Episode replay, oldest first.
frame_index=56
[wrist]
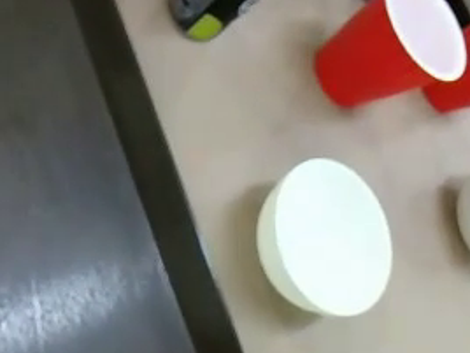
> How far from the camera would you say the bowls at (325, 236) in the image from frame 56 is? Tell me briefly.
Close to 17.9 in.
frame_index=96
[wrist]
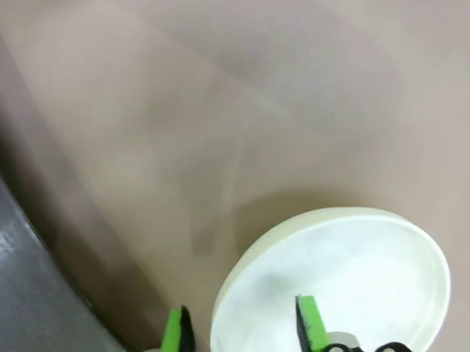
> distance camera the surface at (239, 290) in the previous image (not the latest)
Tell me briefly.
It's roughly 16.8 in from the lens.
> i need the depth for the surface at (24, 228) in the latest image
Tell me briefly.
5.7 in or so.
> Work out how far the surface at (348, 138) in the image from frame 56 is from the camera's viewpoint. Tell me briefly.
It's 21.2 in away.
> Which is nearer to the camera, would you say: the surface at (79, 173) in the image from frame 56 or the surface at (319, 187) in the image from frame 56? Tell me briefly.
The surface at (79, 173) in the image from frame 56 is closer.
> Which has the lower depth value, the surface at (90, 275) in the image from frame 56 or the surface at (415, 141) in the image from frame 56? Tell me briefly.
It looks like the surface at (90, 275) in the image from frame 56 is nearer.
